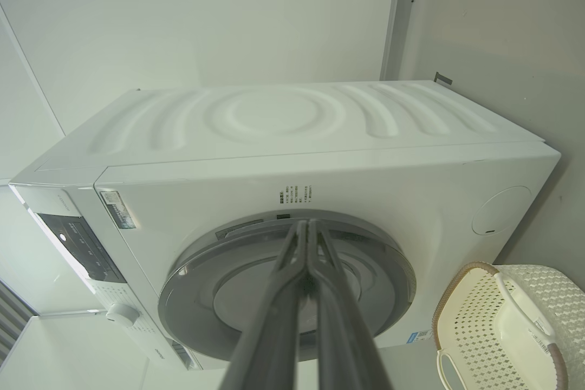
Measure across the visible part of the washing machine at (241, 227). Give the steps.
Physical size ≈ 76.2 cm
Edges: (46, 234), (521, 217)
Size in pixels = √((521 − 46)² + (234 − 217)²) = 475 px
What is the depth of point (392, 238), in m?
0.452
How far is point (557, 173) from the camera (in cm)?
44.5
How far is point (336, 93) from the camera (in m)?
0.616
